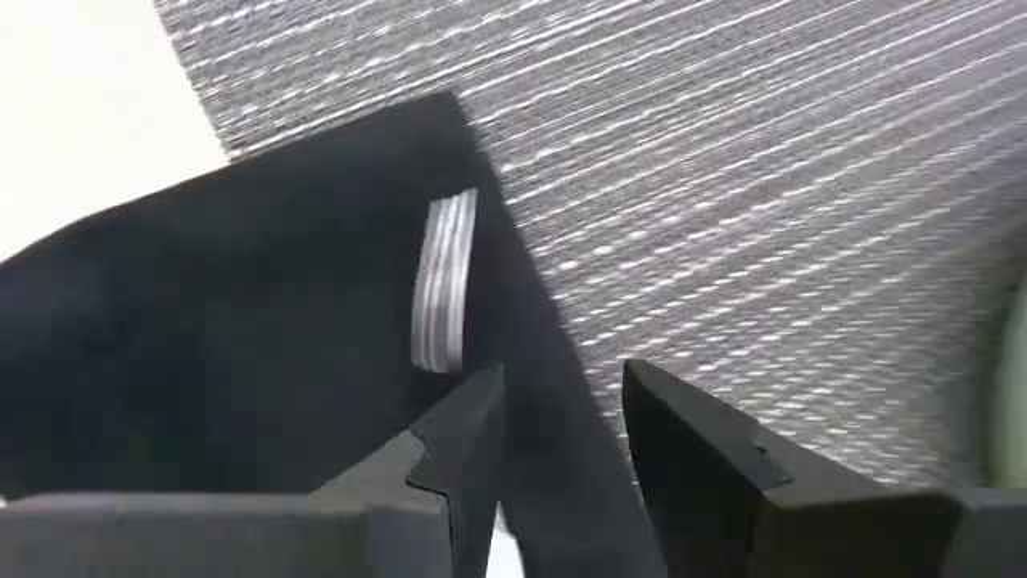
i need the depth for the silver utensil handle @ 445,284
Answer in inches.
Roughly 5.0 in.
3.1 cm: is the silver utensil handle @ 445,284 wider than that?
Nope.
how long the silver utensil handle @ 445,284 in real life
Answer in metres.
Roughly 0.043 m.
